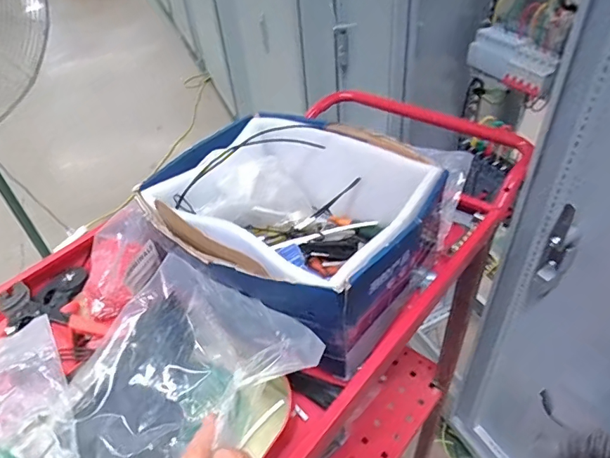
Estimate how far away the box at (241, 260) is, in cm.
52.8
